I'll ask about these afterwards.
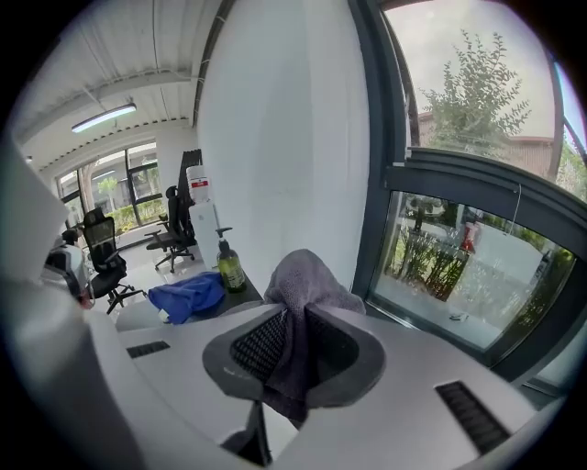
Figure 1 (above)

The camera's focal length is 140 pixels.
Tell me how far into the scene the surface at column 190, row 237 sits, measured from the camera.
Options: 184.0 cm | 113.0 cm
184.0 cm
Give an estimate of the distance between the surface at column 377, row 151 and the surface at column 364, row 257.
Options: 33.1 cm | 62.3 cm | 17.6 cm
33.1 cm
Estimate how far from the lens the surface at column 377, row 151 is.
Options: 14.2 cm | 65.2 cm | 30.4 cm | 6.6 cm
30.4 cm
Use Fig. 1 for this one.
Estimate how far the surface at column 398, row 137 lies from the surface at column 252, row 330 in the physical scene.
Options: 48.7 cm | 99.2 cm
48.7 cm
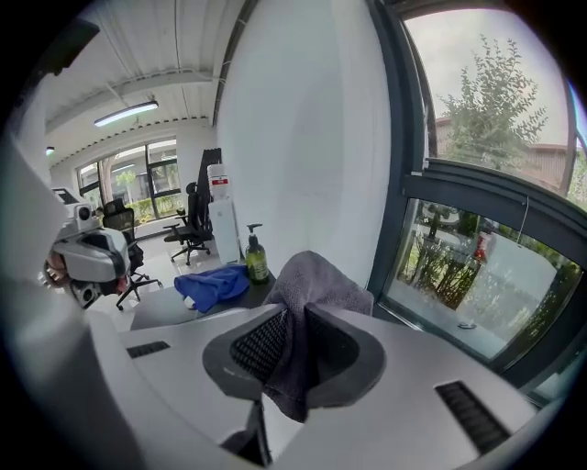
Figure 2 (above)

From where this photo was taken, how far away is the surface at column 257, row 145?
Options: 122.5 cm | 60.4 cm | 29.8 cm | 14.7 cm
60.4 cm
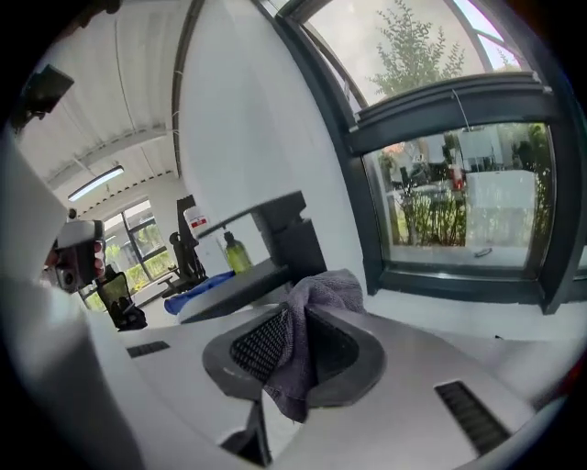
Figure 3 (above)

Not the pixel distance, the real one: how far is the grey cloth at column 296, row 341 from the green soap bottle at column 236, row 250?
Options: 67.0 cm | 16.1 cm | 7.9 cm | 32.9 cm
32.9 cm
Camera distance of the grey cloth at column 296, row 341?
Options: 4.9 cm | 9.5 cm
9.5 cm
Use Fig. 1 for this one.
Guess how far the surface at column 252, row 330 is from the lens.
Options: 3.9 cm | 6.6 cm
6.6 cm
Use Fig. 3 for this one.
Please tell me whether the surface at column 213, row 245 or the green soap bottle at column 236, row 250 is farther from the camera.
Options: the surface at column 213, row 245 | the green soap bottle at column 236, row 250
the surface at column 213, row 245
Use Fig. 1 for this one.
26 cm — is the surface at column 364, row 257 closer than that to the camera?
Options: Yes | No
No
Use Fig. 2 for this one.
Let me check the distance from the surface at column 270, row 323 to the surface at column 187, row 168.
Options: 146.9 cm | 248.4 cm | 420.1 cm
420.1 cm
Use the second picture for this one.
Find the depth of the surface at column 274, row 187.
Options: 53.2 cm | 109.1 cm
53.2 cm
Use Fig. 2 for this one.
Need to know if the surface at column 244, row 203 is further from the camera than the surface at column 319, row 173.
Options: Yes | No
Yes
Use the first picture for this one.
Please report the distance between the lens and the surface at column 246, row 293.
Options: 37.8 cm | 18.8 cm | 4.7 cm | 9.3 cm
37.8 cm
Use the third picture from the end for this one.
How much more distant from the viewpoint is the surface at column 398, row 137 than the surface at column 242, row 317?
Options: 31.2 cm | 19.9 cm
19.9 cm
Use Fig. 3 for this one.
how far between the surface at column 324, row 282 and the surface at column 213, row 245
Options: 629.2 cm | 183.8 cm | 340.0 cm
183.8 cm
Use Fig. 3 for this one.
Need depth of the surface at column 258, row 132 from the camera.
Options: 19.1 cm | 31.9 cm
31.9 cm
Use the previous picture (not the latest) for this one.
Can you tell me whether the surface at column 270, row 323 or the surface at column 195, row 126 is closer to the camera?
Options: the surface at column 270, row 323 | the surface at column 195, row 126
the surface at column 270, row 323
